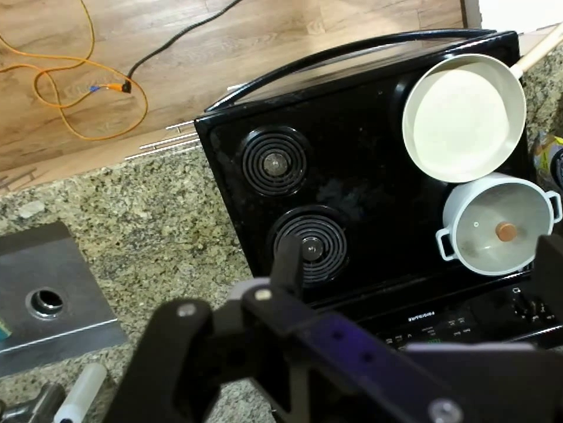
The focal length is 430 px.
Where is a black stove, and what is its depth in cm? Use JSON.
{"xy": [368, 194], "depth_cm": 105.5}
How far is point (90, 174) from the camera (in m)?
1.00
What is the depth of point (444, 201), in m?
1.09
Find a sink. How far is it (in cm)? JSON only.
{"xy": [17, 282], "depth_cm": 117.2}
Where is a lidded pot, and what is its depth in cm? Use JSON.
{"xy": [480, 235], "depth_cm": 103.3}
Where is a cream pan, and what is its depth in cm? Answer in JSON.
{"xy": [462, 124], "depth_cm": 100.7}
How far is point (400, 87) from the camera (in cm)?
97.6
